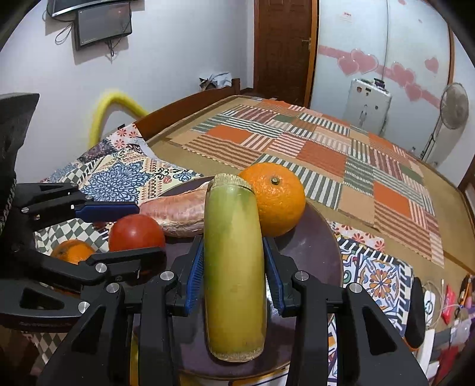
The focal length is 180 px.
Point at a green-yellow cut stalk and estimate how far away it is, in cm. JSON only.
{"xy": [234, 279], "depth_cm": 8.8}
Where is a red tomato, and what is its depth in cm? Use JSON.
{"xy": [136, 231], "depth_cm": 11.8}
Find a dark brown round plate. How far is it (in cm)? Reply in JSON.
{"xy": [310, 243], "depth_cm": 15.2}
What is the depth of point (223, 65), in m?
1.771
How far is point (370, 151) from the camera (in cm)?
66.5
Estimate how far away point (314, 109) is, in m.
1.642
